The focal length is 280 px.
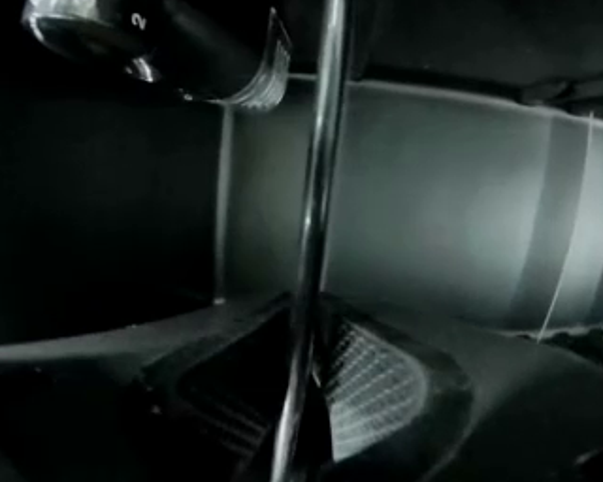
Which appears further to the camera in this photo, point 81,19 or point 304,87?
point 304,87

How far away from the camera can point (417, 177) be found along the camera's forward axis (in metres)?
0.28

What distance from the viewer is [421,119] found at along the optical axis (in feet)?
0.83

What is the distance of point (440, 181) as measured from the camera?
0.895 feet

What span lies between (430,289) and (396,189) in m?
0.12

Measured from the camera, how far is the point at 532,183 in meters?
0.26

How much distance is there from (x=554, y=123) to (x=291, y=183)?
11.93 inches

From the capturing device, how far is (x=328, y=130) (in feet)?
0.24

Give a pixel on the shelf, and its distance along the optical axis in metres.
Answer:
[440, 200], 0.280 metres

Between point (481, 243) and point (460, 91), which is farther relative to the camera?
point (481, 243)

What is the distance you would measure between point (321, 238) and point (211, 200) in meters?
0.23

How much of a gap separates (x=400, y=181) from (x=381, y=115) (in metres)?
0.07

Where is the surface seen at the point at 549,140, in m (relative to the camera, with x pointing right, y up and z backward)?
(0.274, 0.092, -0.239)

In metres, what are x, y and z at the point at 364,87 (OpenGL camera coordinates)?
(0.065, 0.150, -0.250)

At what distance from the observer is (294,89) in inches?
10.19

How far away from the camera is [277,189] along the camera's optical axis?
0.977 ft

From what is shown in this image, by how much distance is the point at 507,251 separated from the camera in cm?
28.9

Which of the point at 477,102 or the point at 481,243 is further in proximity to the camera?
the point at 481,243
